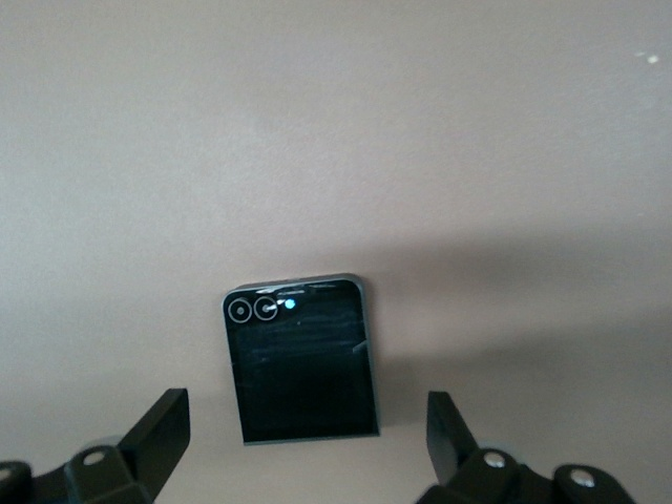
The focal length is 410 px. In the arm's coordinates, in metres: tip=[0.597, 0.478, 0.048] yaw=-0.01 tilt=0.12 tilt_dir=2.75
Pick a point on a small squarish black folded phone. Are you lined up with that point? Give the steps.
Small squarish black folded phone: pixel (302, 358)
Going straight down, the gripper lands at: (326, 363)
Gap right in the image ≈ -0.013 m
Gap up in the image ≈ 0.002 m
Image right, in the arm's axes = (cos(yaw), sin(yaw)) = (cos(-0.01), sin(-0.01)) = (1.000, -0.010)
Image up, in the arm's axes = (-sin(yaw), cos(yaw)) = (0.010, 1.000)
Move = gap right * image right + gap up * image up = -0.013 * (1.000, -0.010) + 0.002 * (0.010, 1.000) = (-0.013, 0.002) m
Target = tip + move = (0.597, 0.478) + (-0.013, 0.002) = (0.584, 0.480) m
Length of the move = sqrt((-0.013)^2 + 0.002^2) = 0.013 m
Lined up (within 0.02 m)? 0.013 < 0.02, so yes
